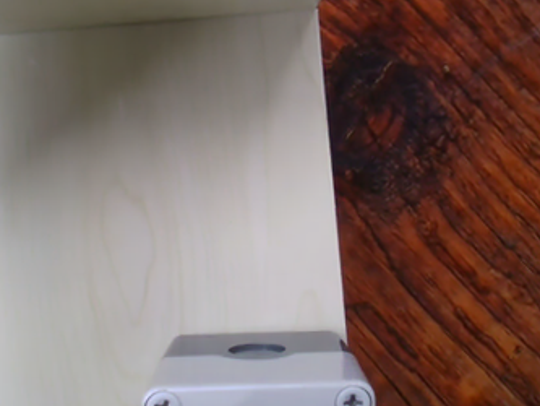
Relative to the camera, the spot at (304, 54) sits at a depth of 31 cm.
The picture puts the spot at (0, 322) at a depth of 31 cm.
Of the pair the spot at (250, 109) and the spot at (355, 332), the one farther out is the spot at (355, 332).
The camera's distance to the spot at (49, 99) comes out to 30 cm.
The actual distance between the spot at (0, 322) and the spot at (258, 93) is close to 14 cm.
